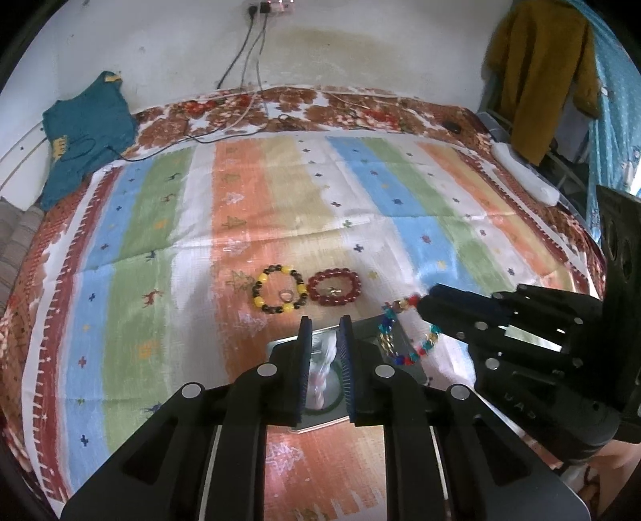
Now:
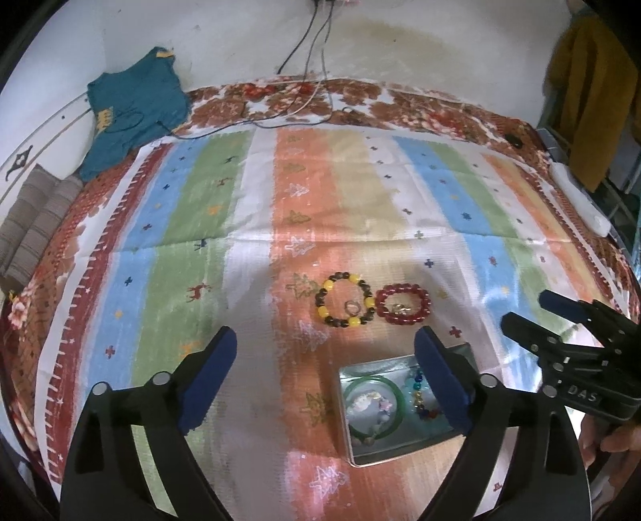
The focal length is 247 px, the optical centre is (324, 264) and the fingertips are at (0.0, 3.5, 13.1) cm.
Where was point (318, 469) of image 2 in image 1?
[271, 446]
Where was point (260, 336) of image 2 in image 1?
[205, 329]
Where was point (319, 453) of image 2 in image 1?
[269, 430]
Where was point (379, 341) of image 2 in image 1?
[314, 322]
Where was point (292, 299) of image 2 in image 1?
[231, 294]
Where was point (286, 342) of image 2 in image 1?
[228, 331]
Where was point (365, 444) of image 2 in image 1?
[313, 418]
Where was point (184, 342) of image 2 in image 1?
[143, 343]
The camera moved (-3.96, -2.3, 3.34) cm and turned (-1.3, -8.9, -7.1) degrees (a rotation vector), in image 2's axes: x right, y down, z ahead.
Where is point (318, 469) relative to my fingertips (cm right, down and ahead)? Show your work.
Same point in image 1: (271, 446)
Lens distortion: too large to triangulate
Depth by eye ≈ 17.7 cm
Right of the camera ≈ -0.6 cm
Down from the camera ≈ 19.9 cm
Offset = (right, down, depth) - fingertips = (-0.6, 19.9, 17.7) - (0.0, 3.5, 13.1) = (-0.6, 16.4, 4.6) cm
If I closed now, would that point be between the fingertips? no
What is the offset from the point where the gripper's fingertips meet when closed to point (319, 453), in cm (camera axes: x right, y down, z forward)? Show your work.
Same point in image 1: (269, 430)
Lens distortion: too large to triangulate
Depth by eye ≈ 18.9 cm
Right of the camera ≈ -0.5 cm
Down from the camera ≈ 18.5 cm
Offset = (right, down, depth) - fingertips = (-0.5, 18.5, 18.9) - (0.0, 3.5, 13.1) = (-0.5, 15.0, 5.8) cm
If I closed now, would that point be between the fingertips? no
